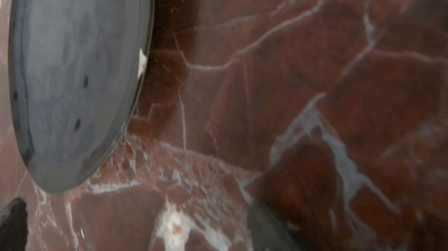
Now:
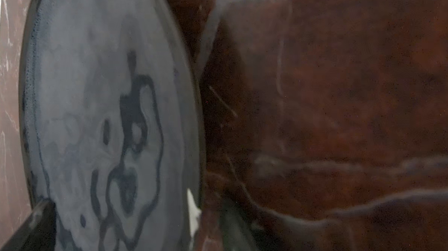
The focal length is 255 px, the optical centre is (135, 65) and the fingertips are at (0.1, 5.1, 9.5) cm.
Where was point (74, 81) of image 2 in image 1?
out of view
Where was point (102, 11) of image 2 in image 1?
out of view
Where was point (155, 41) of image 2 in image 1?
out of view
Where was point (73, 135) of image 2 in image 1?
[56, 43]
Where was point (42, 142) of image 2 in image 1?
[26, 57]
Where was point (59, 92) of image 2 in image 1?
[47, 9]
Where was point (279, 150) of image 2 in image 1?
[208, 18]
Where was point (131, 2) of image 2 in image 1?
out of view
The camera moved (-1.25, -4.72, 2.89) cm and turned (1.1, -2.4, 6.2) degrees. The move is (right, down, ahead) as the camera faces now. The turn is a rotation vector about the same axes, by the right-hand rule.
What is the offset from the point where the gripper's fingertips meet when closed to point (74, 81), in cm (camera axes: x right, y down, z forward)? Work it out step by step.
Match in image 1: out of view, so can't triangulate
Depth by eye ≈ 15.5 cm
Right of the camera = (x − centre x) × depth / focal length = (74 − 135) × 15.5 / 255 = -3.7 cm
Down from the camera = (y − centre y) × depth / focal length = (81 − 65) × 15.5 / 255 = 1.0 cm
Offset = (right, down, depth) − fingertips = (-3.7, 1.0, 15.5) − (0.1, 5.1, 9.5) = (-3.8, -4.1, 6.0) cm
Between the fingers? no
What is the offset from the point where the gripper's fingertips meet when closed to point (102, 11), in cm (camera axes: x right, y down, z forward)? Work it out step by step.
Match in image 1: out of view, so can't triangulate
Depth by eye ≈ 12.9 cm
Right of the camera ≈ -1.7 cm
Down from the camera ≈ -2.5 cm
Offset = (right, down, depth) − fingertips = (-1.7, -2.5, 12.9) − (0.1, 5.1, 9.5) = (-1.8, -7.6, 3.4) cm
Between the fingers? no
